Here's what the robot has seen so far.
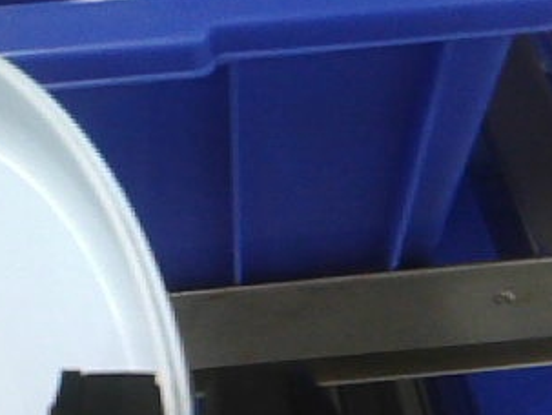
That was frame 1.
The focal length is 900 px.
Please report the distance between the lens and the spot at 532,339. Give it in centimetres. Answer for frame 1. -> 43.0
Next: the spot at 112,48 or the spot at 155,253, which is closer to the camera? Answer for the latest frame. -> spot at 112,48
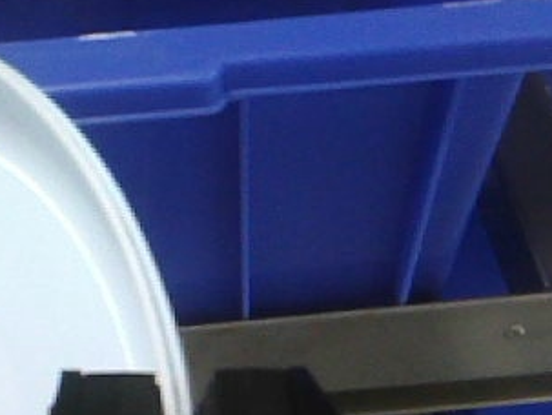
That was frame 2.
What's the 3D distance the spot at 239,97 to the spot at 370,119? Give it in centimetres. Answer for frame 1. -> 4.9
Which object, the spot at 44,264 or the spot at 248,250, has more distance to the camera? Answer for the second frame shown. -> spot at 248,250
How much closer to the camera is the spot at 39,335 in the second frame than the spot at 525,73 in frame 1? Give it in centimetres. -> 32.5
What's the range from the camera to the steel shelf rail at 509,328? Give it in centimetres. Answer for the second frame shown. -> 40.8
